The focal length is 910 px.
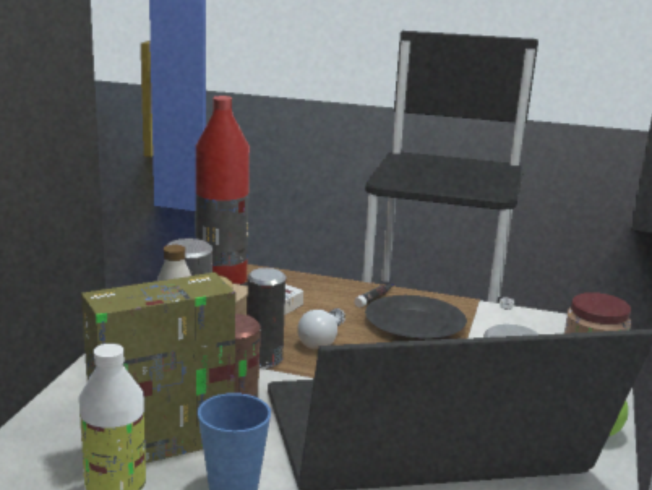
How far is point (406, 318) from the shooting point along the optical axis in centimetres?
144.4

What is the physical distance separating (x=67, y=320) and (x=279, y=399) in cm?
59.8

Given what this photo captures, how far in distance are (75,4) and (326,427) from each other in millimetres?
909

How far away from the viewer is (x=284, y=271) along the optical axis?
1609 mm

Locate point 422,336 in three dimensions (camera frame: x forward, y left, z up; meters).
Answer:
(1.365, -0.143, -0.136)

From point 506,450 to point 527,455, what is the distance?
0.030m

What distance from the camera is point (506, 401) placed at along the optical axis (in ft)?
3.200

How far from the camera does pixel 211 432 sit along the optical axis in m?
0.948

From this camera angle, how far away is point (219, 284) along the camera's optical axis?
1.040m

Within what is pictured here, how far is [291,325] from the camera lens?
1410 mm

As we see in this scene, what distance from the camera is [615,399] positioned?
1008 millimetres

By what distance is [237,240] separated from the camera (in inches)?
59.44

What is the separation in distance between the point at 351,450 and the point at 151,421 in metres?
0.233

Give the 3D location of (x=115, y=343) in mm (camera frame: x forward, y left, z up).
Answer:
(972, 227, -106)

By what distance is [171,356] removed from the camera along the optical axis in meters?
1.011

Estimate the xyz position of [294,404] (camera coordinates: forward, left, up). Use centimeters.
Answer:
(116.6, 4.0, -20.5)

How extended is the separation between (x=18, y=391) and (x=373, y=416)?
77.3 cm
